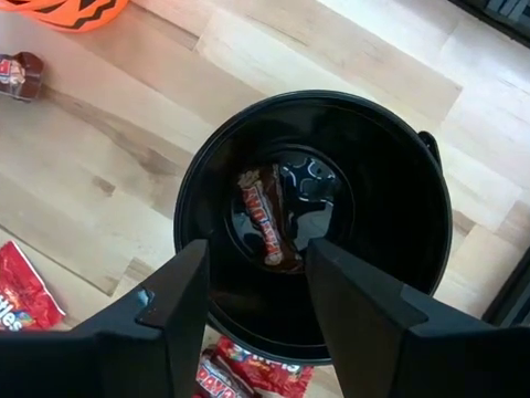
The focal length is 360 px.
Q: Would a rule saying the gripper must be to the left of the brown candy bar near (3, 73), in the camera's view, be satisfied?
A: no
Q: So that the arms' paths don't cross, which object should the right-hand arm in the image handle, the reddish-brown candy bar near (258, 181) or the brown candy bar near (3, 73)?
A: the reddish-brown candy bar
Q: Which side of the reddish-brown candy bar near (258, 181), right or left, should a spoon go if it must sit between the reddish-brown candy bar near (258, 181) and the red candy packet near (8, 297) in the picture?
A: left
Q: Should a stitched panorama frame go on the left or right edge to reveal more space on the side of the gripper opposite the red candy packet near (8, 297)?
A: right
